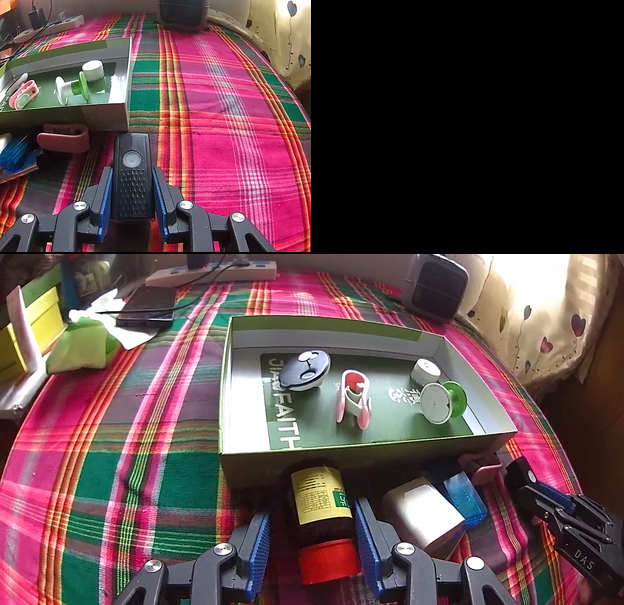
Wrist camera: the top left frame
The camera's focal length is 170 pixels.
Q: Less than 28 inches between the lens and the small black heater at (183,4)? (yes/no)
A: yes
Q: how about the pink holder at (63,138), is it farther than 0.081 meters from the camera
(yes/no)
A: yes
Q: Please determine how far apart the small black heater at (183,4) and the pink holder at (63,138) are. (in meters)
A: 0.352 meters
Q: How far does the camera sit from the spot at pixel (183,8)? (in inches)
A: 12.2 inches
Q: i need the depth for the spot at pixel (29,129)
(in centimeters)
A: 13.7 centimeters
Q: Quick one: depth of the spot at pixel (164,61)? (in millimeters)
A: 245 millimeters
